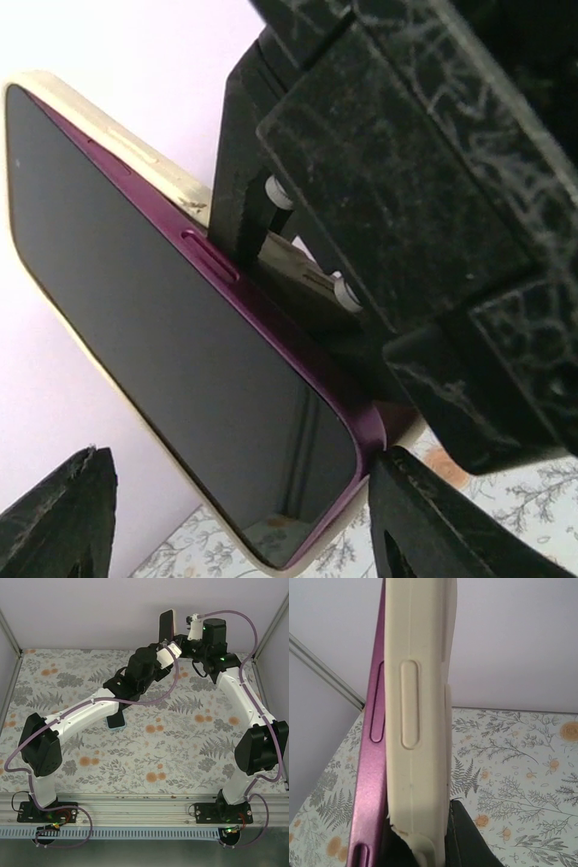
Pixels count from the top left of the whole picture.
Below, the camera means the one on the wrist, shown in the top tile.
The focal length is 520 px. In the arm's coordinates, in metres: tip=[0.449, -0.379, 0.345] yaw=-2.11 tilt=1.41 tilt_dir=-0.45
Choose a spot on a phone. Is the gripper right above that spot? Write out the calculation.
Phone: pixel (176, 337)
Spot straight below the gripper: (295, 532)
Error right in the picture ≈ -0.010 m
Error up in the picture ≈ 0.035 m
Picture right, in the arm's axes = (cos(yaw), sin(yaw)) = (cos(-2.11), sin(-2.11)) = (-0.513, -0.858)
Picture up, in the arm's axes = (-sin(yaw), cos(yaw)) = (0.858, -0.513)
Move = error right · picture right + error up · picture up = -0.010 · (-0.513, -0.858) + 0.035 · (0.858, -0.513) = (0.035, -0.009) m
Target = tip + move = (0.449, -0.379) + (0.035, -0.009) = (0.484, -0.388) m
Length of the move = √(0.035² + (-0.009)²) = 0.036 m
Lined up (within 0.02 m)? 0.036 ≥ 0.02, so no
